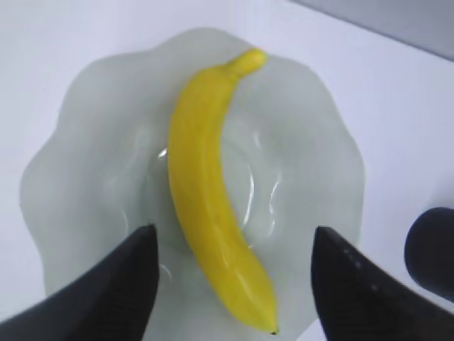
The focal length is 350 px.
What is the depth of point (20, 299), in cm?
24.4
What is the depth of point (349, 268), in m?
0.090
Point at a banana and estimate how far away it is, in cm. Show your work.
Position in the image: (213, 192)
Endpoints: (215, 66), (226, 306)
Size in the image = √((226 - 215)² + (306 - 66)²) = 240 px
Physical size ≈ 16.5 cm
Depth = focal length · physical size / size in the image = 350 · 16.5 / 240 = 24.1 cm
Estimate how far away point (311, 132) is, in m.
0.253
